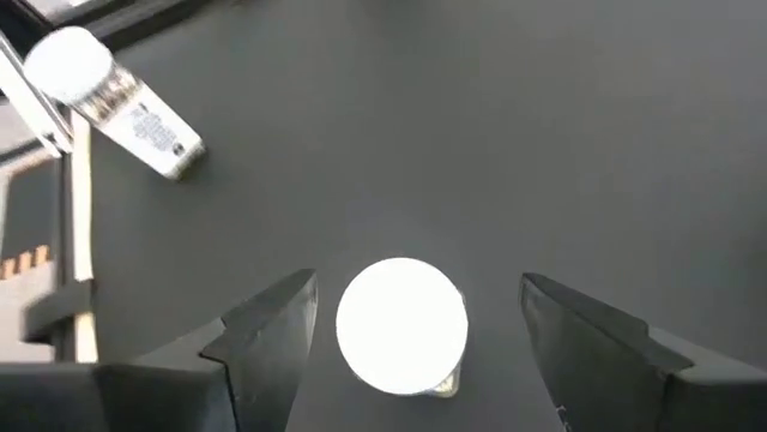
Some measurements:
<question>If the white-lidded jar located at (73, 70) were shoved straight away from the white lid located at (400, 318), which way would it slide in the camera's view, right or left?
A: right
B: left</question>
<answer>B</answer>
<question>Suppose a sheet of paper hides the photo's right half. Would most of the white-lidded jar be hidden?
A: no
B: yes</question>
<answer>A</answer>
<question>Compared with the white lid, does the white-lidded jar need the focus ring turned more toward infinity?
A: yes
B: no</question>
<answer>A</answer>
